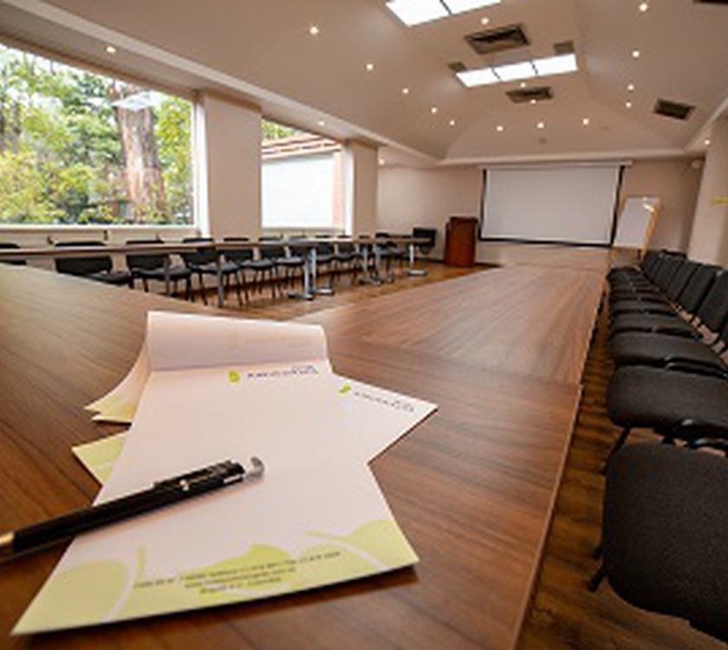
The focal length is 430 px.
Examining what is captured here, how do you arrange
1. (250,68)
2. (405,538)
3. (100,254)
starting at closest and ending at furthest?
(405,538) → (100,254) → (250,68)

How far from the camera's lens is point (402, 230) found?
1312cm

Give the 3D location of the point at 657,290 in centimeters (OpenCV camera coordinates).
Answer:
(292, -34, 426)

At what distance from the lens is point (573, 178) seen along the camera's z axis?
33.8ft

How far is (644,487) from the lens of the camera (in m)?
0.94

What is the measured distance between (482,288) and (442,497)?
1.86 m

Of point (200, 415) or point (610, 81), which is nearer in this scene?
point (200, 415)

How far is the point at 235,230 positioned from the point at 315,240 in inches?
49.0

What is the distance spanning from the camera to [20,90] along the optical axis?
177 inches

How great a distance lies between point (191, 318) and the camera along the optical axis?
57 centimetres

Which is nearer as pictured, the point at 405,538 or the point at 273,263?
the point at 405,538

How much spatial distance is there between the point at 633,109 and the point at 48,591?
32.6 ft

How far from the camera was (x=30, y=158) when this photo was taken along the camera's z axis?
15.3 ft

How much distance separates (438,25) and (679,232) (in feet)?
25.1

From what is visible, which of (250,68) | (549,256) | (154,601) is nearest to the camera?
(154,601)

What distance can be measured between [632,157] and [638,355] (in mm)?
9453

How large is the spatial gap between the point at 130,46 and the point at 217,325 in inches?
203

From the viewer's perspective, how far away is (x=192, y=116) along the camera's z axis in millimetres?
6043

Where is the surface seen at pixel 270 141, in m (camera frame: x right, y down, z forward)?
(-1.98, -3.90, 9.12)

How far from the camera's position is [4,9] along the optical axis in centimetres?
376

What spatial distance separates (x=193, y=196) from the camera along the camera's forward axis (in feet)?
20.6

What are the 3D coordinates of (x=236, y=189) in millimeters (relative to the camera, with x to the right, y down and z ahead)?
(-1938, -2057, 6496)
